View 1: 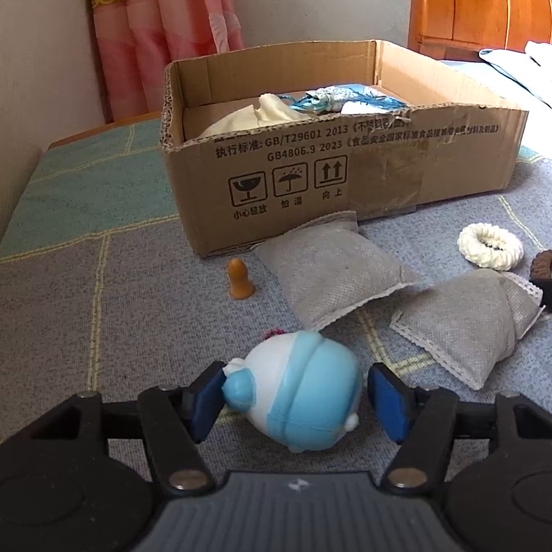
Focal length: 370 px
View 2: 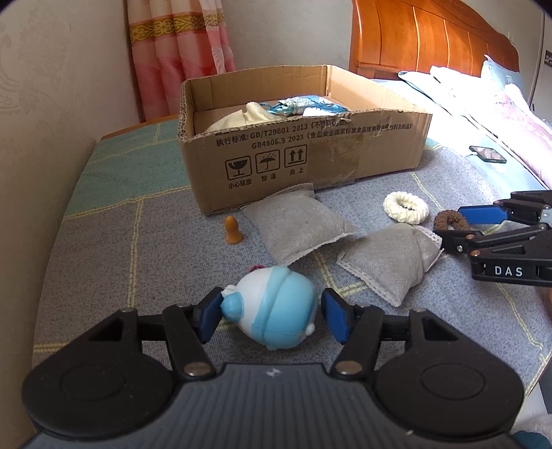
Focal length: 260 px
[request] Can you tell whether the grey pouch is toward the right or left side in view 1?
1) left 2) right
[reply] 2
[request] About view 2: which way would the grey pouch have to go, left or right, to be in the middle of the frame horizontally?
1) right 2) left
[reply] 2
